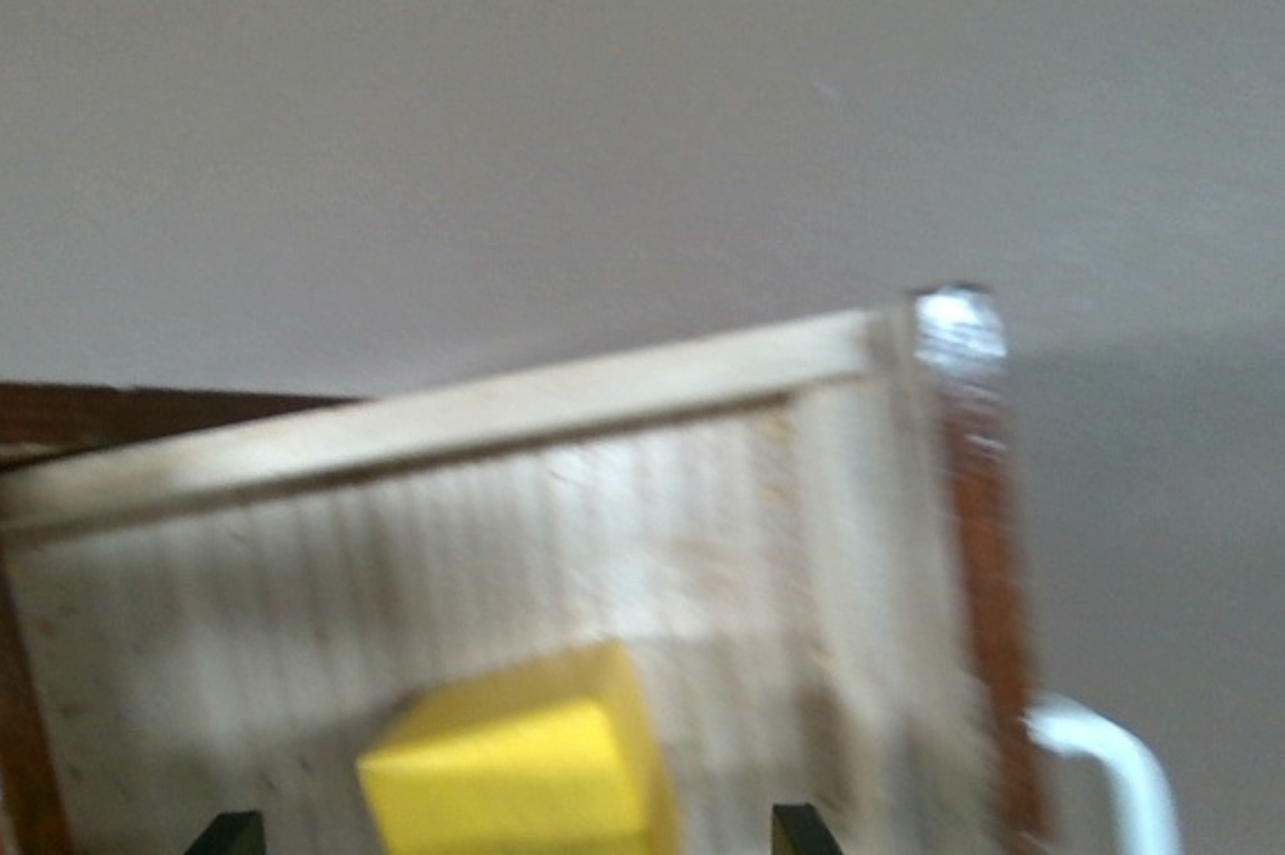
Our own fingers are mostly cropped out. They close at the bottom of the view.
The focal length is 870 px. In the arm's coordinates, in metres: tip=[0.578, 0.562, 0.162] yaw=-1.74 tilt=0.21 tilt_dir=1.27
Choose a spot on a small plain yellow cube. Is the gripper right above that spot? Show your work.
Small plain yellow cube: at (524, 820)
Where the gripper would land: (521, 824)
Offset right in the picture ≈ 0.004 m
Offset up in the picture ≈ 0.008 m
Picture right, in the arm's axes = (cos(yaw), sin(yaw)) = (cos(-1.74), sin(-1.74)) = (-0.168, -0.986)
Picture up, in the arm's axes = (-sin(yaw), cos(yaw)) = (0.986, -0.168)
Move = offset right × picture right + offset up × picture up = 0.004 × (-0.168, -0.986) + 0.008 × (0.986, -0.168) = (0.007, -0.005) m
Goal = tip + move = (0.578, 0.562) + (0.007, -0.005) = (0.585, 0.557) m
Length of the move = √(0.007² + (-0.005)²) = 0.009 m
Lined up (within 0.02 m)? 0.009 < 0.02, so yes
